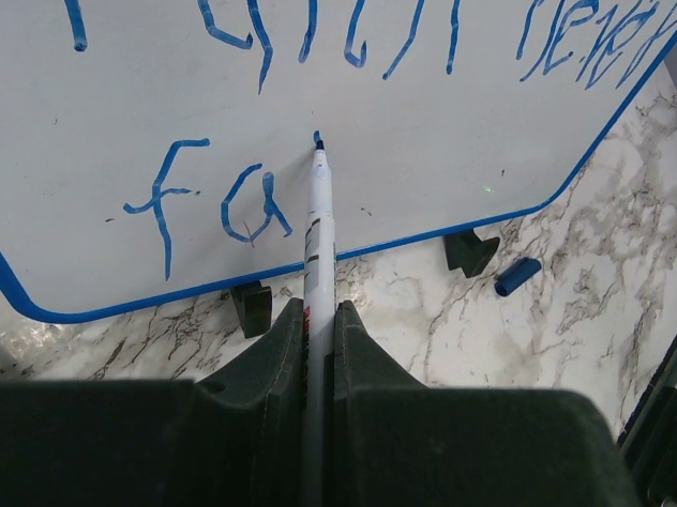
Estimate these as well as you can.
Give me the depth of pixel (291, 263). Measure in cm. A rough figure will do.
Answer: It's 20 centimeters away.
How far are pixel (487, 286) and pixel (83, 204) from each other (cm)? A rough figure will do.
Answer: About 25 centimeters.
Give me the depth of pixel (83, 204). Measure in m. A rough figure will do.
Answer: 0.13 meters from the camera.
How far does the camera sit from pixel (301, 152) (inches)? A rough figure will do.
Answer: Around 6 inches.
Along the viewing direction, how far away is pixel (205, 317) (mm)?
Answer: 207 millimeters, roughly.
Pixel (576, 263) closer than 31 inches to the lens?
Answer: Yep.
